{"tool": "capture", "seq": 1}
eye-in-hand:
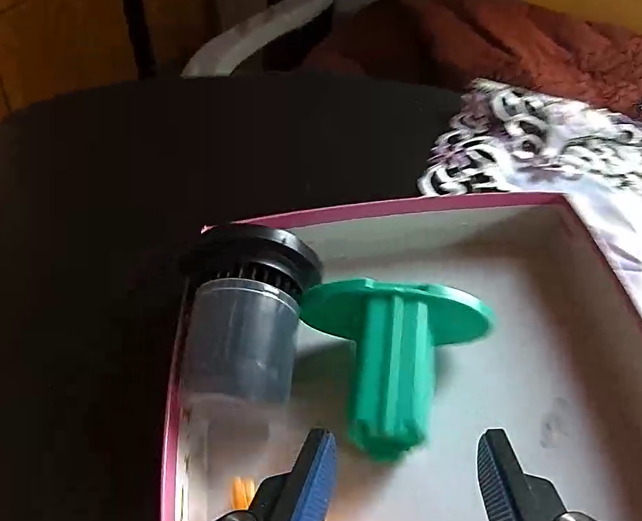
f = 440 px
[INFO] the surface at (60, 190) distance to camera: 321 mm.
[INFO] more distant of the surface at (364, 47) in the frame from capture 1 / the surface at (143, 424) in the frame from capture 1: The surface at (364, 47) in the frame from capture 1.
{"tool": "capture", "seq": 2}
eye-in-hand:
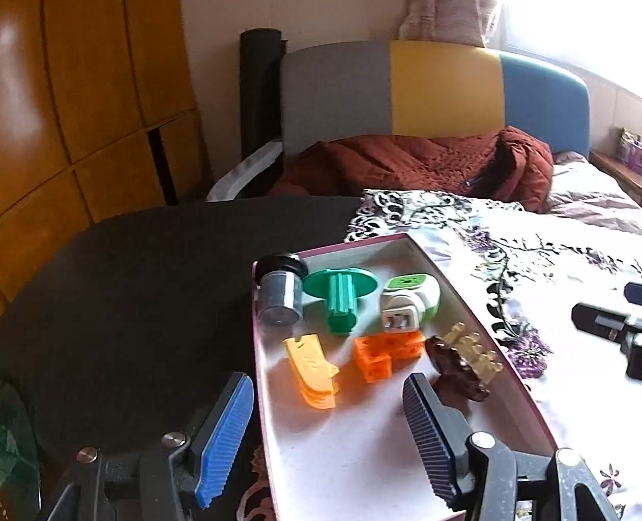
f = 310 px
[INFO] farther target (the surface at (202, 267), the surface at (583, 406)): The surface at (202, 267).
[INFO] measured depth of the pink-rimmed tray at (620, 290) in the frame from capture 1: 153 mm.
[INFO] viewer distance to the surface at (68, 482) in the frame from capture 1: 154 mm.
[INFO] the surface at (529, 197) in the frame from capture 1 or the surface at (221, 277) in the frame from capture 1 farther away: The surface at (529, 197) in the frame from capture 1.
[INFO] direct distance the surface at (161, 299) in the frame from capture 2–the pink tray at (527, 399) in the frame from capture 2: 410 mm.
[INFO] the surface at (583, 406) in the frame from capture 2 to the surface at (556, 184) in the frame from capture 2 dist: 689 mm.
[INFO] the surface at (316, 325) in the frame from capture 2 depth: 297 mm.
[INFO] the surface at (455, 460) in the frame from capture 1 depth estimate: 141 mm.
